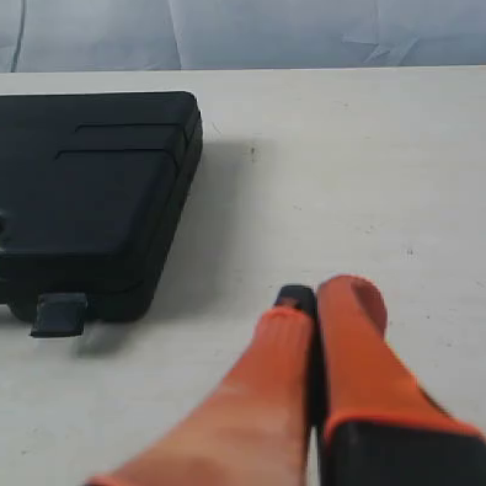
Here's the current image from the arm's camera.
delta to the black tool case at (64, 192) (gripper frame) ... 158 millimeters to the left; 80 millimeters down; 257 millimeters forward.
